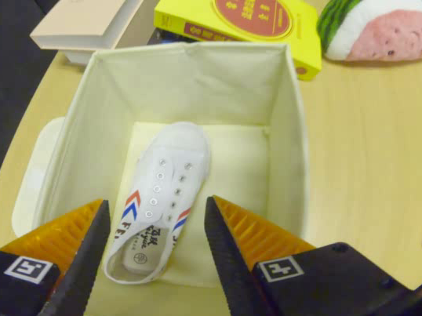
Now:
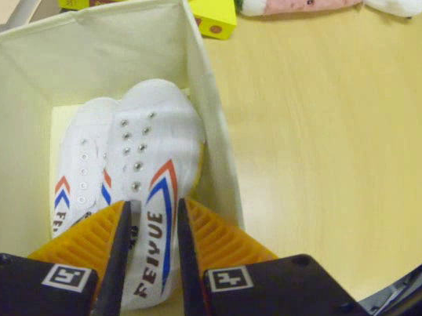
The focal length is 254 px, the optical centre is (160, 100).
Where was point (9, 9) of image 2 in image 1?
[105, 20]
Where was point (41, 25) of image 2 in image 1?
[150, 50]
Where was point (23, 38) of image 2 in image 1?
[128, 58]
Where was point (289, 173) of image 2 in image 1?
[337, 216]
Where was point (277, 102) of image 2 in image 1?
[343, 148]
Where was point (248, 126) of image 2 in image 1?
[314, 168]
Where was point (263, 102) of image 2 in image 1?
[332, 147]
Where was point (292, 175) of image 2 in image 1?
[339, 218]
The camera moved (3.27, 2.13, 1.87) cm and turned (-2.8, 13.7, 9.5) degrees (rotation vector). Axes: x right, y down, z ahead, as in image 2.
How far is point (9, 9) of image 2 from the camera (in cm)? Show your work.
In image 1: (105, 20)
Lens distortion: too large to triangulate
Depth by eye ≈ 28.5 cm
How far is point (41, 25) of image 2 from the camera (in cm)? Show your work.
In image 1: (150, 50)
Lens distortion: too large to triangulate
Depth by eye ≈ 19.6 cm
